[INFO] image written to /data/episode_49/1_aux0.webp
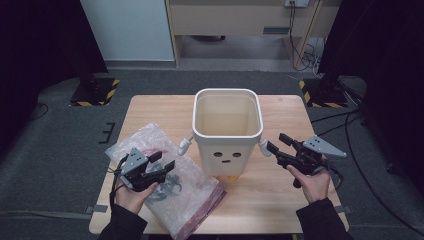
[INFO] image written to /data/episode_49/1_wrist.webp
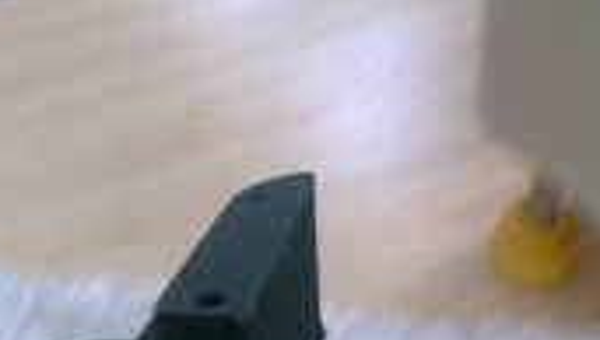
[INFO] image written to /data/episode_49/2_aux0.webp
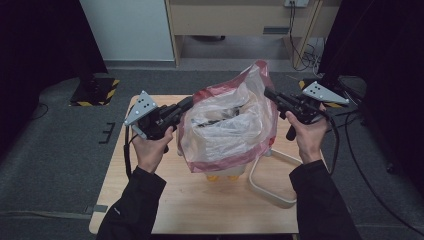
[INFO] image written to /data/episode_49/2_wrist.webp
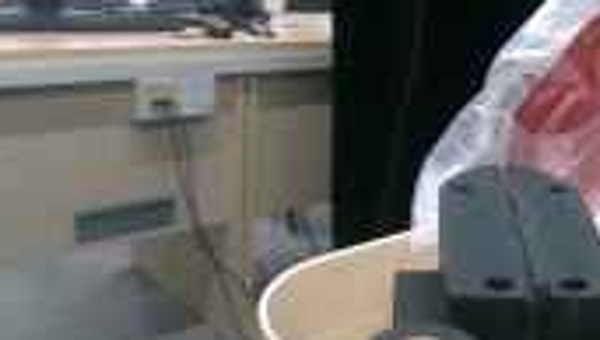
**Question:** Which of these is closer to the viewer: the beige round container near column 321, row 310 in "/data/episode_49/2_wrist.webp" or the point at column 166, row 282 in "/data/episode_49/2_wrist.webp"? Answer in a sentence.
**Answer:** That would be the beige round container near column 321, row 310 in "/data/episode_49/2_wrist.webp".

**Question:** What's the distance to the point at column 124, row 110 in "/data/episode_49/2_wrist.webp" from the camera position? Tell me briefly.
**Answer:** Estimated at 1595 millimetres.

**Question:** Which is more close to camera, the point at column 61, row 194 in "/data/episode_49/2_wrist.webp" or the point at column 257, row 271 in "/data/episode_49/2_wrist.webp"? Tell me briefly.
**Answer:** The point at column 61, row 194 in "/data/episode_49/2_wrist.webp", it seems.

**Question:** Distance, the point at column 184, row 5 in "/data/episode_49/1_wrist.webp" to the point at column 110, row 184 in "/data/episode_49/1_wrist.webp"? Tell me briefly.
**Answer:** Looks like 167 millimetres.

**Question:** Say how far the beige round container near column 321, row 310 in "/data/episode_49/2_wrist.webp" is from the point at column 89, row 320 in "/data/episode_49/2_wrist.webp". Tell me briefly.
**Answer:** Just about 1922 millimetres.

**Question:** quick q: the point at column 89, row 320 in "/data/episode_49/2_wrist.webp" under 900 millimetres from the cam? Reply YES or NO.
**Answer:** NO

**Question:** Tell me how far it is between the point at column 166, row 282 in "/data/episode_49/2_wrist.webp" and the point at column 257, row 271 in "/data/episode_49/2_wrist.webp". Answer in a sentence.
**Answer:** They're about 248 millimetres apart.

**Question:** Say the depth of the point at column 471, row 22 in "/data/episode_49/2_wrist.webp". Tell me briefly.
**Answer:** Estimated at 1552 millimetres.

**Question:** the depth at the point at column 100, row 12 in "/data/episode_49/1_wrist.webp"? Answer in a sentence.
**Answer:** The point at column 100, row 12 in "/data/episode_49/1_wrist.webp" sits about 483 millimetres away.

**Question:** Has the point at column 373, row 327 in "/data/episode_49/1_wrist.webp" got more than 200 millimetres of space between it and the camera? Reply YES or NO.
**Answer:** YES

